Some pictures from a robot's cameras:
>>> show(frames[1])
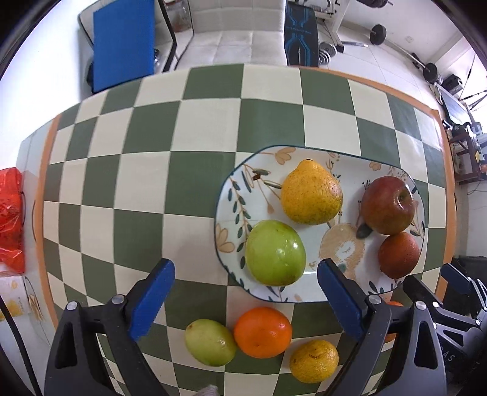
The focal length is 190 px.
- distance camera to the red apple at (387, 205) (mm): 138
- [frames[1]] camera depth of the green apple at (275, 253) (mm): 141
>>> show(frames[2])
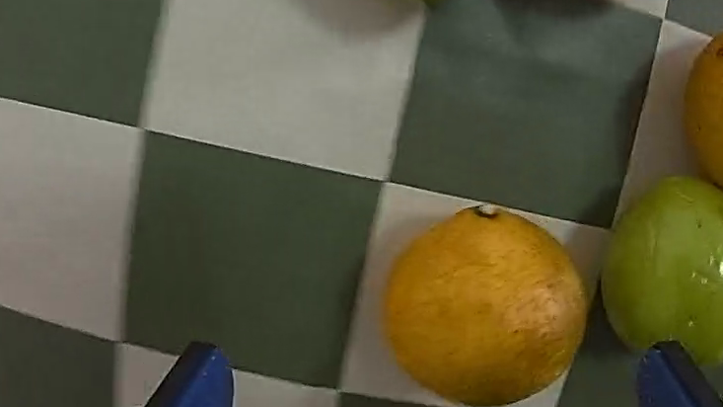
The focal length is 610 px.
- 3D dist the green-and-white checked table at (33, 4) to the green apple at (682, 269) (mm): 213
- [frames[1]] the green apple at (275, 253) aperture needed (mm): 55
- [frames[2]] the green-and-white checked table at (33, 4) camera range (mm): 154
